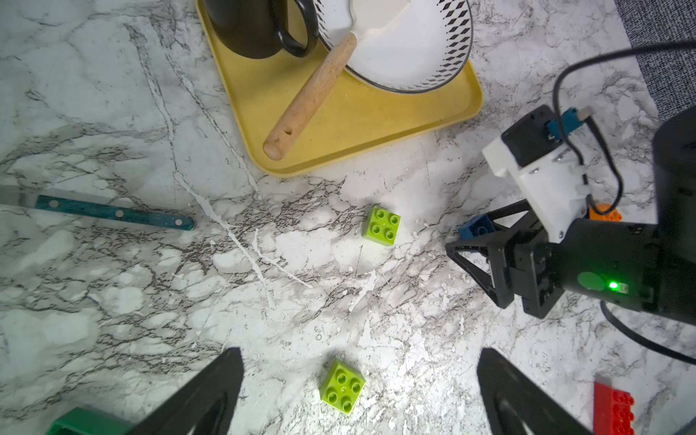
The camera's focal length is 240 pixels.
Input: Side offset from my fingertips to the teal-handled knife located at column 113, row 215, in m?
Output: Looks like 0.207 m left.
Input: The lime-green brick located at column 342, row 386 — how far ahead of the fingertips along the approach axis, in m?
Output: About 0.072 m along the axis.
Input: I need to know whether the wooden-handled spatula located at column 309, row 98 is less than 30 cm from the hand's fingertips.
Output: yes
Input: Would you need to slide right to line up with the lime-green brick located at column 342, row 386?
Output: no
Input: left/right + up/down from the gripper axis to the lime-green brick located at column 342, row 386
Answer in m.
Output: Move the gripper 0.012 m left and 0.136 m down.
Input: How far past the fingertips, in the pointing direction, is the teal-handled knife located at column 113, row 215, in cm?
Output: I'd say 12.5 cm.
